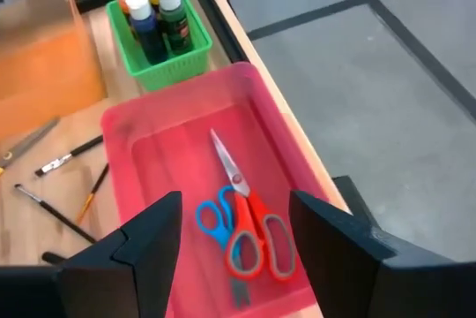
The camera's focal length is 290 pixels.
What distance is the red-handled scissors from the robot's fingertips in centimetres? Return JSON.
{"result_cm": 20.7}
